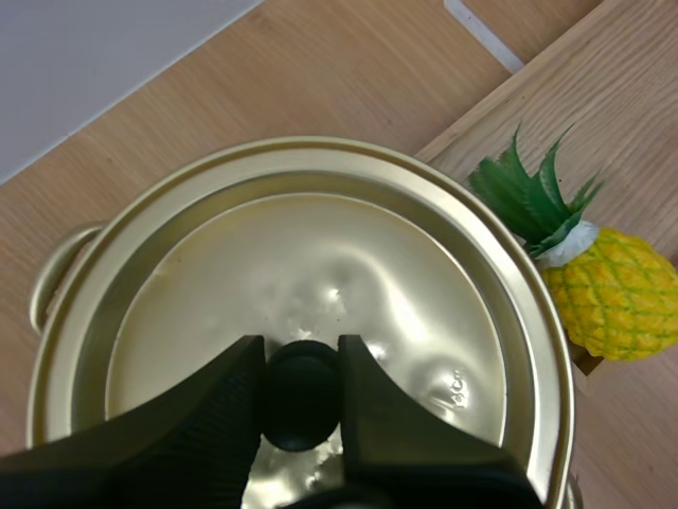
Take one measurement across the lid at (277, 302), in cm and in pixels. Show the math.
Actual size ≈ 16.2 cm
Opposite edges: (70, 277), (562, 337)
Size in pixels = √((562 - 70)² + (337 - 277)²) = 496 px
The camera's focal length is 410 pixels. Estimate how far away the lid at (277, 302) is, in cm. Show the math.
Depth = focal length × actual size / size in pixels = 410 × 16.2 / 496 = 13.4 cm
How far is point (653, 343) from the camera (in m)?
0.190
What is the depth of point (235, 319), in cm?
14.3
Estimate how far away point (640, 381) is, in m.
0.248
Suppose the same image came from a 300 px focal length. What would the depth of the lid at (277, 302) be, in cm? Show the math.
Depth = focal length × actual size / size in pixels = 300 × 16.2 / 496 = 9.8 cm
